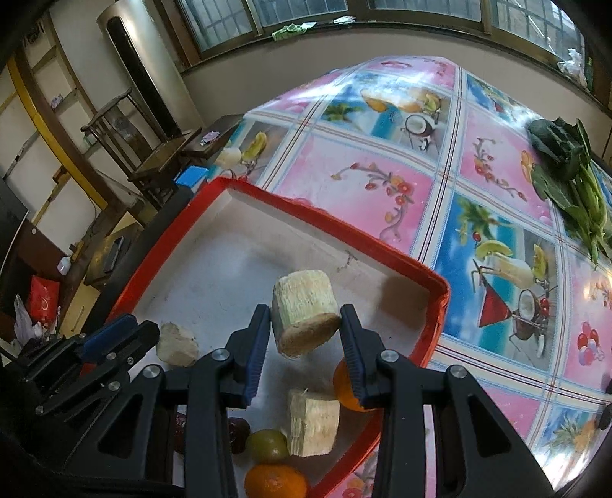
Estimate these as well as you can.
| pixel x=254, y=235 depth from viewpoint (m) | 0.175 |
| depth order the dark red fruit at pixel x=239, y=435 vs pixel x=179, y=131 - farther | pixel x=179, y=131 |
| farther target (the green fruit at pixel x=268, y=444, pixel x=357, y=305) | pixel x=357, y=305 |
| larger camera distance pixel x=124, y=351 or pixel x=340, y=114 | pixel x=340, y=114 |
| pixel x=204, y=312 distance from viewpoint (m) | 0.153 |
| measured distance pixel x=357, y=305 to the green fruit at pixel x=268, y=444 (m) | 0.096 |
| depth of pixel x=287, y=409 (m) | 0.108 |
